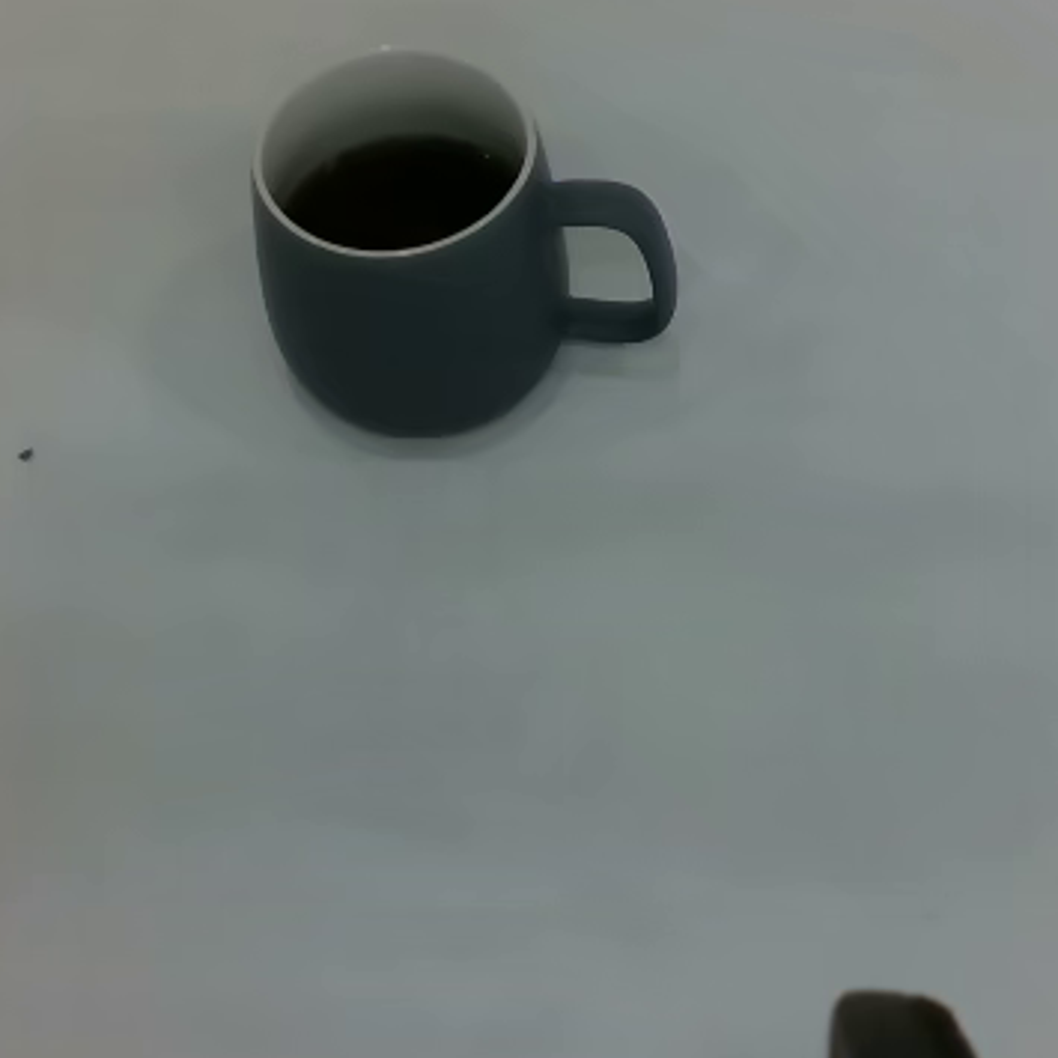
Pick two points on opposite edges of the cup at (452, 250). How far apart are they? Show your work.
Physical span ≈ 11.7 cm
Endpoints: (354, 60), (527, 393)
Span in the image = sqrt((527 - 354)^2 + (393 - 60)^2) = 375 px
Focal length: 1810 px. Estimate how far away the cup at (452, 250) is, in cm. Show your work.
Distance from the camera = focal length * physical span / span in the image = 1810 * 11.7 / 375 = 56.5 cm
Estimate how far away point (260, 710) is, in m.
0.54
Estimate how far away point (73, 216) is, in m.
0.63
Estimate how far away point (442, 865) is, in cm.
51.0
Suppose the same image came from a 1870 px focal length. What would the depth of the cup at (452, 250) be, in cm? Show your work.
Distance from the camera = focal length * physical span / span in the image = 1870 * 11.7 / 375 = 58.3 cm
